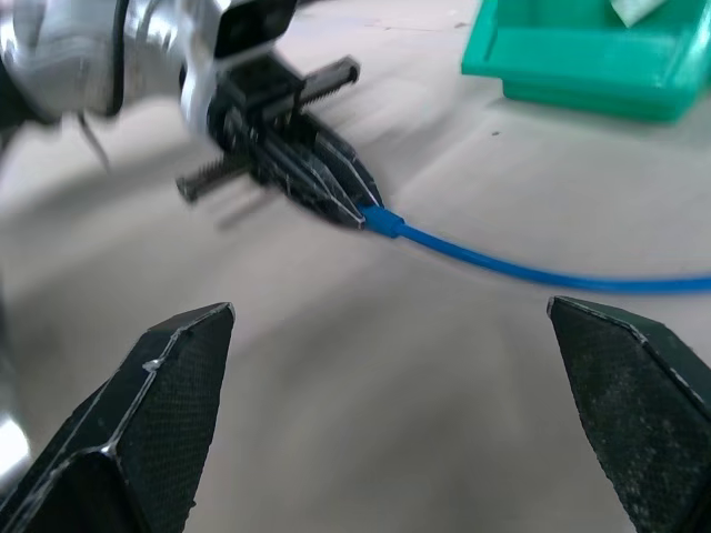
The camera's distance to the spot at pixel x=622, y=358 comes out to 7 centimeters.
The camera's distance to the spot at pixel x=378, y=173 comes out to 23 centimeters.
The camera's distance to the spot at pixel x=577, y=327 comes out to 9 centimeters.
The camera's distance to the spot at pixel x=446, y=150 comes out to 23 centimeters.
The camera's distance to the spot at pixel x=457, y=167 comes out to 22 centimeters.
The camera's distance to the spot at pixel x=446, y=258 comes out to 17 centimeters.
